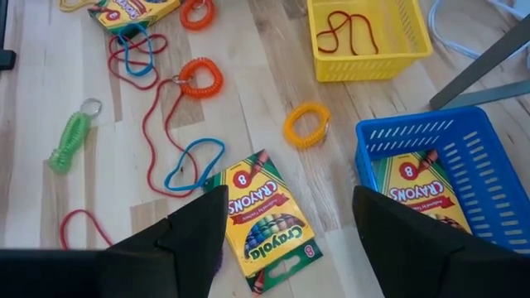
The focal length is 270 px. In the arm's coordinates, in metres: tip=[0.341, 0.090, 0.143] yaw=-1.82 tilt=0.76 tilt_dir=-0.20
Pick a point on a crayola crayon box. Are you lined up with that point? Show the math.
Crayola crayon box: at (269, 231)
Going straight down, the gripper lands at: (282, 233)
Offset right in the image ≈ -0.012 m
Offset up in the image ≈ 0.001 m
Image right, in the arm's axes = (cos(yaw), sin(yaw)) = (cos(-1.82), sin(-1.82)) = (-0.247, -0.969)
Image up, in the arm's axes = (-sin(yaw), cos(yaw)) = (0.969, -0.247)
Move = offset right · image right + offset up · image up = -0.012 · (-0.247, -0.969) + 0.001 · (0.969, -0.247) = (0.004, 0.011) m
Goal = tip + move = (0.341, 0.090) + (0.004, 0.011) = (0.345, 0.101) m
Length of the move = √(0.004² + 0.011²) = 0.012 m
Lined up (within 0.02 m)? 0.012 < 0.02, so yes
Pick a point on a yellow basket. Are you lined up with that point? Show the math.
Yellow basket: at (394, 16)
Going straight down, the gripper lands at: (282, 233)
Offset right in the image ≈ 0.138 m
Offset up in the image ≈ 0.246 m
Image right, in the arm's axes = (cos(yaw), sin(yaw)) = (cos(-1.82), sin(-1.82)) = (-0.247, -0.969)
Image up, in the arm's axes = (-sin(yaw), cos(yaw)) = (0.969, -0.247)
Move = offset right · image right + offset up · image up = 0.138 · (-0.247, -0.969) + 0.246 · (0.969, -0.247) = (0.204, -0.194) m
Goal = tip + move = (0.341, 0.090) + (0.204, -0.194) = (0.545, -0.104) m
Length of the move = √(0.204² + (-0.194)²) = 0.282 m
Lined up (within 0.02 m)? 0.282 ≥ 0.02, so no
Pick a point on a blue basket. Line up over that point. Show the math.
Blue basket: at (455, 132)
Going straight down, the gripper lands at: (282, 233)
Offset right in the image ≈ 0.161 m
Offset up in the image ≈ 0.086 m
Image right, in the arm's axes = (cos(yaw), sin(yaw)) = (cos(-1.82), sin(-1.82)) = (-0.247, -0.969)
Image up, in the arm's axes = (-sin(yaw), cos(yaw)) = (0.969, -0.247)
Move = offset right · image right + offset up · image up = 0.161 · (-0.247, -0.969) + 0.086 · (0.969, -0.247) = (0.044, -0.177) m
Goal = tip + move = (0.341, 0.090) + (0.044, -0.177) = (0.385, -0.087) m
Length of the move = √(0.044² + (-0.177)²) = 0.182 m
Lined up before moving (within 0.02 m)? 0.182 ≥ 0.02, so no
